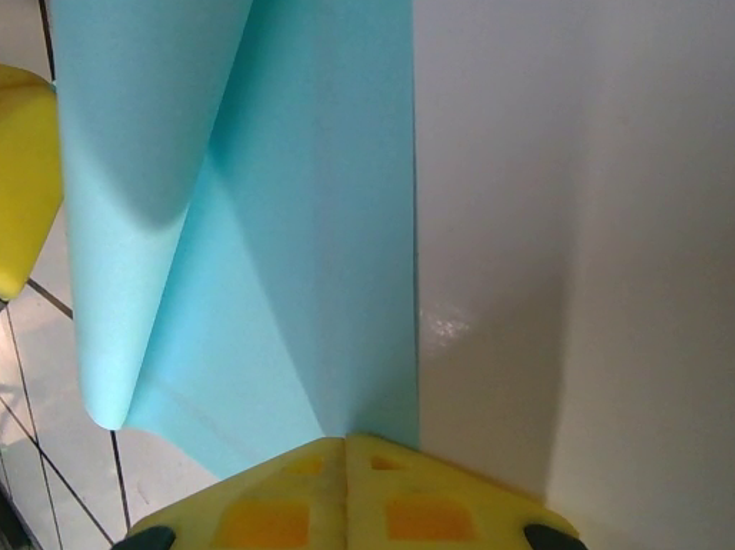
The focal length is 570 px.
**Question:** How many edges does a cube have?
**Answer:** Twelve edges

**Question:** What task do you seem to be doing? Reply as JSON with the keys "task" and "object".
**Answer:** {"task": "handling or folding a sheet", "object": "light blue paper-like sheet"}

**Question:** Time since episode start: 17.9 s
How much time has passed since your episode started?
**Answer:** 17.9 seconds have passed since the episode started.

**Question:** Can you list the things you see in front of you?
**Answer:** I see a curled light blue sheet, a smooth pale surface, a white tiled area with dark lines, yellow gripper fingers and another yellow object at the left edge.

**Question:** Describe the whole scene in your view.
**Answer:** A light blue, paper-like sheet with one side curled over lies across a smooth, pale surface, with white tiles and dark lines visible at the left. Yellow gripper fingers meet at the bottom of the view, and another yellow object pokes in from the left edge. Soft shadows fall across the sheet and the surface.

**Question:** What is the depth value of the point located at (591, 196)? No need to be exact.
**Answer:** 6 cm or so.

